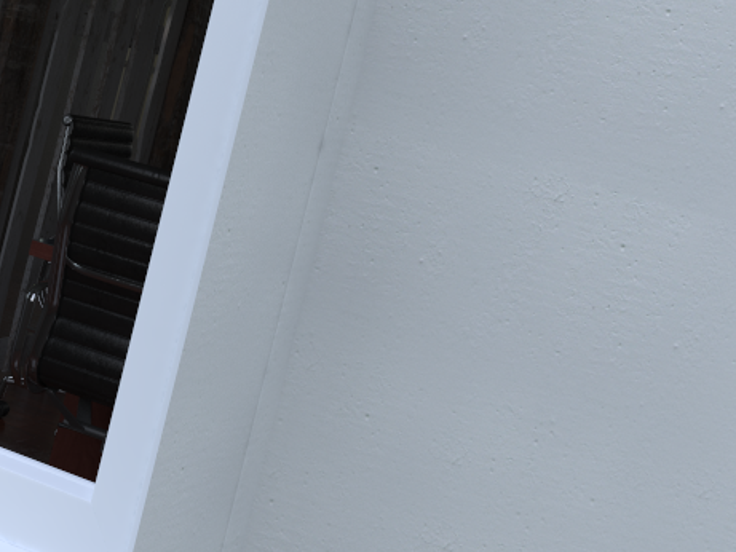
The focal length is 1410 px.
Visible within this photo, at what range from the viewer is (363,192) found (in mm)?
1419

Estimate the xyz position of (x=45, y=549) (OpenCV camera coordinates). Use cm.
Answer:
(-31, 26, 141)

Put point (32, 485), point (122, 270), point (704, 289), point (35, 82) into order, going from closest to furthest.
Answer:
1. point (704, 289)
2. point (32, 485)
3. point (122, 270)
4. point (35, 82)

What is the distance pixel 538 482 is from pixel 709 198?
312 mm

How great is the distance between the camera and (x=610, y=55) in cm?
134

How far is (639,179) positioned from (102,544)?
617 mm

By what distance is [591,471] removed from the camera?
1.36m

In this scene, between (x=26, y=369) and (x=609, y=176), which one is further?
(x=26, y=369)

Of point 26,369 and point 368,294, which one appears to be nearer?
point 368,294

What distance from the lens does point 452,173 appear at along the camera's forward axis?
4.56ft

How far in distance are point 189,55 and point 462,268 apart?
4.52 m

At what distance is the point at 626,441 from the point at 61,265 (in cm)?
225

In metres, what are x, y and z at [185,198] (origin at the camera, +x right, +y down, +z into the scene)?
(-0.17, -0.07, 1.35)

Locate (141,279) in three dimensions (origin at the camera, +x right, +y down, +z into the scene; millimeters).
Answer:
(-531, 9, 3319)

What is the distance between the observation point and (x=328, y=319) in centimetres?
143

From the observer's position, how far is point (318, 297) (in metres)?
1.44

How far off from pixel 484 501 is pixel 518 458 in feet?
0.18

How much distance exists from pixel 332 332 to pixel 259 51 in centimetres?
36

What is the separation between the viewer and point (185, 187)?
135 cm

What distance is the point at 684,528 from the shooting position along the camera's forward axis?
133 cm

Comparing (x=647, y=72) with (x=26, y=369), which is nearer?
(x=647, y=72)

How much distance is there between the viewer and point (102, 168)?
10.6 feet

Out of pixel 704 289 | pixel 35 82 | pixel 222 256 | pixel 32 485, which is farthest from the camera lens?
pixel 35 82
